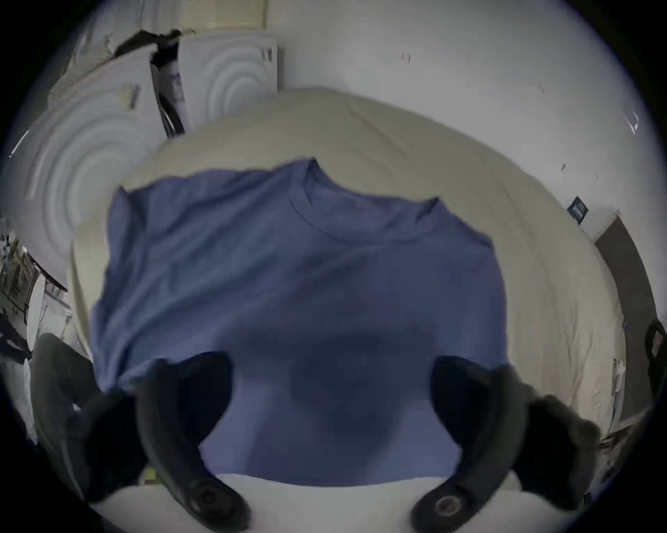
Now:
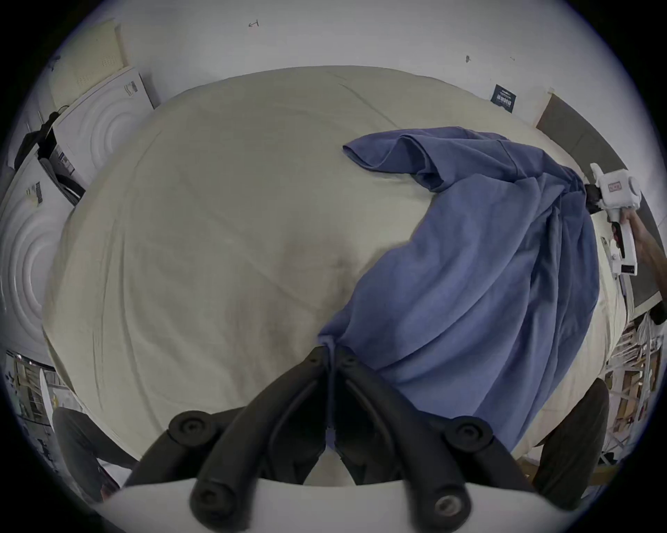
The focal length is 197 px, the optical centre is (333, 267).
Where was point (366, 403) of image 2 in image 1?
on the gripper
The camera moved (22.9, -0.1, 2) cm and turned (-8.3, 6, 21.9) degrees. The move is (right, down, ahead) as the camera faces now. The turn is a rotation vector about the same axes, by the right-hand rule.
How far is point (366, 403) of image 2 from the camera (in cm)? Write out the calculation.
Match in image 1: it moves with the camera, so can't triangulate
Depth by eye ≈ 6.0 cm
